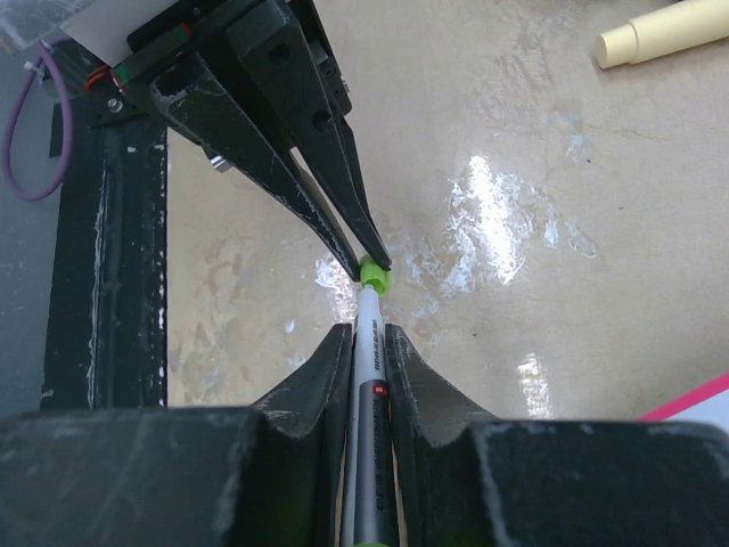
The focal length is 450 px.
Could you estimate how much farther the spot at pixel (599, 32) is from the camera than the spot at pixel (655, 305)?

2.5 in

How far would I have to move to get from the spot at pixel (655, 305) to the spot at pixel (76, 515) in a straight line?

13.0 in

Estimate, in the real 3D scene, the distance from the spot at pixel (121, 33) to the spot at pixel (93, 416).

5.8 in

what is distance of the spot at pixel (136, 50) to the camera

5.7 in

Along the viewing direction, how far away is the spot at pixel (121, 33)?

5.4 in

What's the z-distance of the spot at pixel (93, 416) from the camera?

1.3 in

